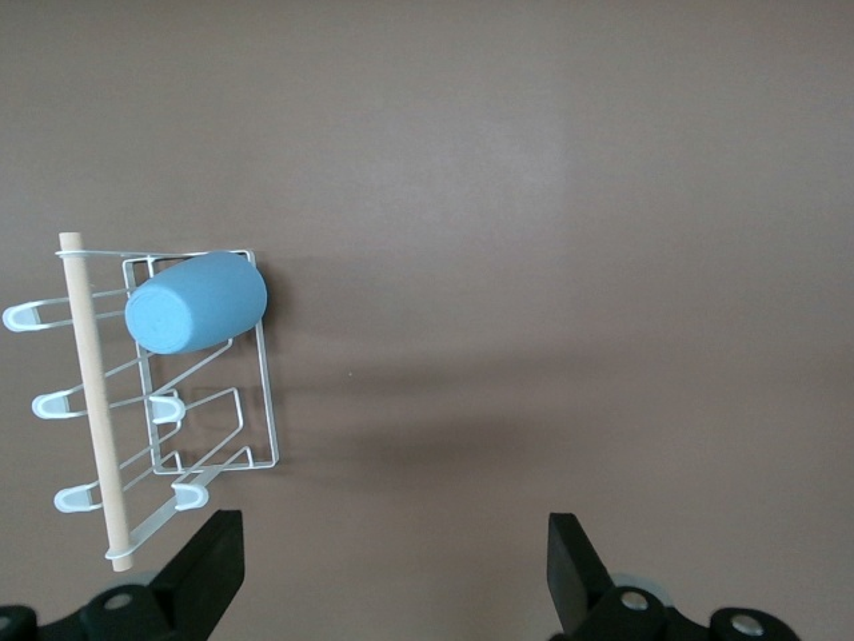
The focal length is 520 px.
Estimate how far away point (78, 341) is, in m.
0.363
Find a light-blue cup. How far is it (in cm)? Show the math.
Position in the image: (203, 301)
Edges: (178, 264), (212, 344)
Apparent size = √((212 - 178)² + (344 - 264)²) = 87 px
Physical size ≈ 6.8 cm
Depth = focal length · physical size / apparent size = 520 · 6.8 / 87 = 40.6 cm
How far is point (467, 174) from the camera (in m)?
0.508
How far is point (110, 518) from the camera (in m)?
0.380
